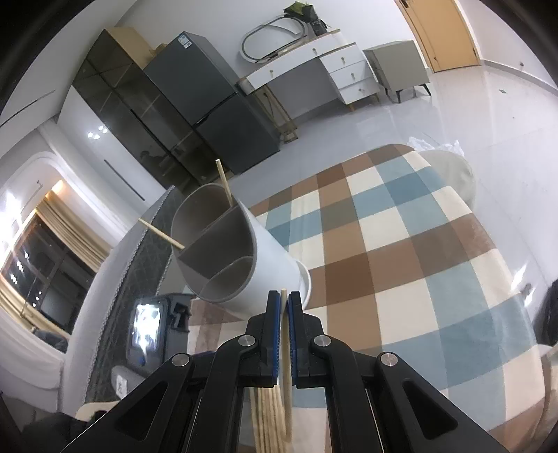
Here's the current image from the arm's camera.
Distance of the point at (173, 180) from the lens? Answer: 79.8 inches
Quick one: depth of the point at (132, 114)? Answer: 55.9 inches
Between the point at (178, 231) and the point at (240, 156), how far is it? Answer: 67.0 inches
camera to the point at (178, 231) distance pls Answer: 9.8 inches
